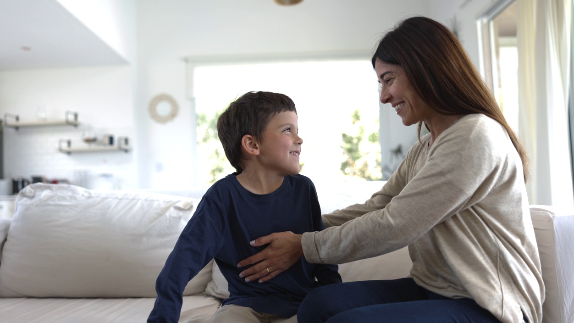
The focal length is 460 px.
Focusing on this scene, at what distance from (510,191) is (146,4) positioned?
6.14 metres

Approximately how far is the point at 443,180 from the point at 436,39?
38cm

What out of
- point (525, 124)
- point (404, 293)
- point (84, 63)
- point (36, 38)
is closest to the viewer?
point (404, 293)

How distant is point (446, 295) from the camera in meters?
1.11

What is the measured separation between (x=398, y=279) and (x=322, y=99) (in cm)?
503

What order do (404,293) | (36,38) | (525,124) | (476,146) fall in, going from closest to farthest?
(476,146) → (404,293) → (525,124) → (36,38)

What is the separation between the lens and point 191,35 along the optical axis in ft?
20.3

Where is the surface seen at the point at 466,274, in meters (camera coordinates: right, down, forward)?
(0.39, 0.25, 1.01)

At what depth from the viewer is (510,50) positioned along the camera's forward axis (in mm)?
4396

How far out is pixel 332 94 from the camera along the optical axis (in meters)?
6.17

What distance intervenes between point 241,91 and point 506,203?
206 inches

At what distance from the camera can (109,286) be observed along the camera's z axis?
66.7 inches

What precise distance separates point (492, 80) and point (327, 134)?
226cm

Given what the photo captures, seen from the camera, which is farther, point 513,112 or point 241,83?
point 241,83

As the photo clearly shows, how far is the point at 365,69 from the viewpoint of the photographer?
6.09 m

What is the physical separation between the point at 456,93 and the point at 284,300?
2.36 ft

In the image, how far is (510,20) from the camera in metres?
4.38

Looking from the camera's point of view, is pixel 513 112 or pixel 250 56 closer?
pixel 513 112

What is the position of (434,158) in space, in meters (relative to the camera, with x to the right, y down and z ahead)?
(0.35, -0.01, 1.08)

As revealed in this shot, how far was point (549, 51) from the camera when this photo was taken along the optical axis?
3.30 meters

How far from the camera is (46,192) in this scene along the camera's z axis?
6.06 ft

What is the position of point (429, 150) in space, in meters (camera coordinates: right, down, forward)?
(0.37, -0.03, 1.18)

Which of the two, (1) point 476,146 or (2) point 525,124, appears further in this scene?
(2) point 525,124
